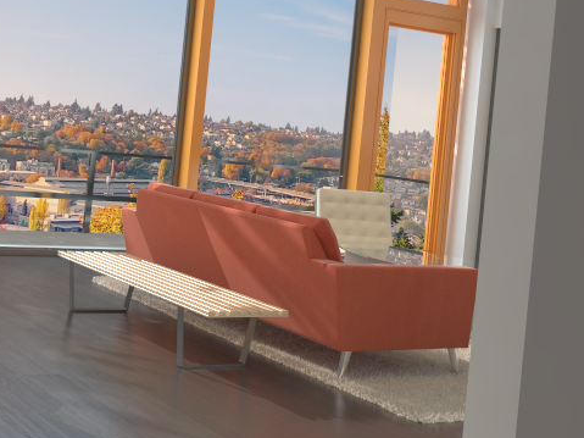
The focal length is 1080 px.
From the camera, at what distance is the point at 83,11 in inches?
366

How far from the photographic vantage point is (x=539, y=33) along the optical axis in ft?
11.0

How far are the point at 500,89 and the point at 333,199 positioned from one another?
5877 mm

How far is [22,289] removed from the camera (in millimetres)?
7601

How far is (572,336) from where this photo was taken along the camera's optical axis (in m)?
3.52

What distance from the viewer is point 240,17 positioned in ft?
33.5

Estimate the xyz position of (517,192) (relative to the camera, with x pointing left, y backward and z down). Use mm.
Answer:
(-697, -3431, -87)

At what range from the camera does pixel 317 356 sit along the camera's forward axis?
632 cm

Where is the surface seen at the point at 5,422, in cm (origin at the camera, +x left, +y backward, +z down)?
(118, -447, 84)

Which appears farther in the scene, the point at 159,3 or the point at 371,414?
the point at 159,3

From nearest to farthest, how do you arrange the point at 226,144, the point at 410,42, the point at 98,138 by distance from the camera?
the point at 98,138 < the point at 226,144 < the point at 410,42

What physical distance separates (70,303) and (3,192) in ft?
8.06

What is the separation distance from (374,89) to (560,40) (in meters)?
7.70

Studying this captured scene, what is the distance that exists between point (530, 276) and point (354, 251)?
4.65 m

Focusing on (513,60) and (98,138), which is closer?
(513,60)

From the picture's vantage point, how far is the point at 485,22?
11.4 m

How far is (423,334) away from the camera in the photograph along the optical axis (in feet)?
19.9

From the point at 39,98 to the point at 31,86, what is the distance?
0.43 feet

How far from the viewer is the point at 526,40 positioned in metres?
3.41

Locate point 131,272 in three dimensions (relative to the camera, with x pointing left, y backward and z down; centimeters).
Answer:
(97, -654, 32)

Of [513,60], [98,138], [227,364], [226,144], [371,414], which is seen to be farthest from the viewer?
[226,144]

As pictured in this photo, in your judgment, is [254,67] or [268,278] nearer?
[268,278]

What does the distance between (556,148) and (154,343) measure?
349 centimetres
